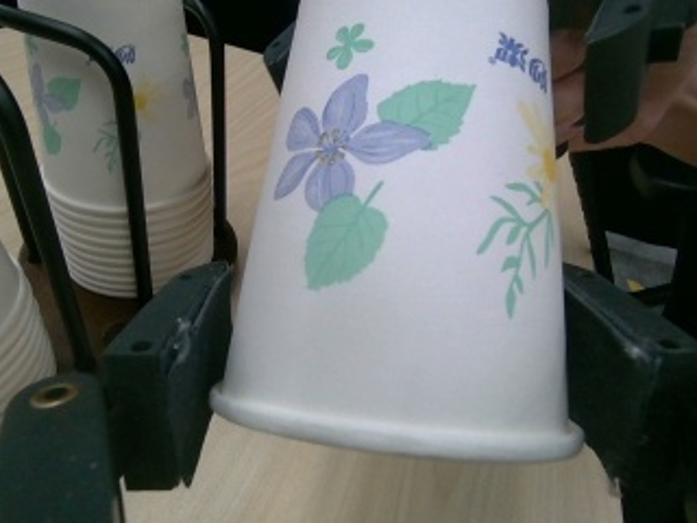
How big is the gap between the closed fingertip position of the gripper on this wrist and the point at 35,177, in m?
0.11

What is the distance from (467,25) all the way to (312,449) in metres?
0.17

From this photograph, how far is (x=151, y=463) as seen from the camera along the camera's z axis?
0.07 metres

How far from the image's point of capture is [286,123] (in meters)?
0.07

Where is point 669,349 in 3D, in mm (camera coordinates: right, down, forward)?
(42, 11, 62)

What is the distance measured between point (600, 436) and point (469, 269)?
0.122 ft

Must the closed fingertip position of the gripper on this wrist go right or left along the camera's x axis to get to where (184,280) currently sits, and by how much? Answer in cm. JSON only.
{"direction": "left", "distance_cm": 3.6}

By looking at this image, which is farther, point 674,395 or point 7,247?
point 7,247

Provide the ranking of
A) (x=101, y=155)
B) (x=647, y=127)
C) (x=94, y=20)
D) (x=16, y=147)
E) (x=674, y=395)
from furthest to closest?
(x=647, y=127) > (x=101, y=155) > (x=94, y=20) > (x=16, y=147) > (x=674, y=395)

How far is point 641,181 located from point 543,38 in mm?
321

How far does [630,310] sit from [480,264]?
0.03 m

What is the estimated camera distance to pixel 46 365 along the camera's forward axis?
0.17 metres

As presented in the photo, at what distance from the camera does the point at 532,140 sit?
6.8 cm

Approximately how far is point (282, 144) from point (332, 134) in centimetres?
1.0

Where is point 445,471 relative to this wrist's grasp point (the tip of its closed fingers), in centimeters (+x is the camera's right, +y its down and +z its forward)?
(3.4, 8.0, 8.3)

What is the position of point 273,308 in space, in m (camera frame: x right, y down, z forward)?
(-0.010, 0.006, 0.064)

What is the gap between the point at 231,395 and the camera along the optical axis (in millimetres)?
65

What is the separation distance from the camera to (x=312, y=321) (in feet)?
0.20

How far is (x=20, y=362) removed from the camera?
15.5 cm

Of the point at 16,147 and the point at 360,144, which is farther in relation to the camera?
the point at 16,147

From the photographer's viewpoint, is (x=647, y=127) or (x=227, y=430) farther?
(x=647, y=127)

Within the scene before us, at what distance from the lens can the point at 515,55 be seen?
2.72 inches

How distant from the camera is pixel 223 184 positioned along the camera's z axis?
24.5 cm

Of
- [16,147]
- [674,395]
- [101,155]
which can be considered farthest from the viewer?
[101,155]

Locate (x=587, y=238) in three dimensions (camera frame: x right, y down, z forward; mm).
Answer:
(182, -18, 365)

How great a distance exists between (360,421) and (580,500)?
190 mm

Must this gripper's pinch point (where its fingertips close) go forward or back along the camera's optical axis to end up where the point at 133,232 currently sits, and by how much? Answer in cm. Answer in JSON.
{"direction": "forward", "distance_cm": 7.5}
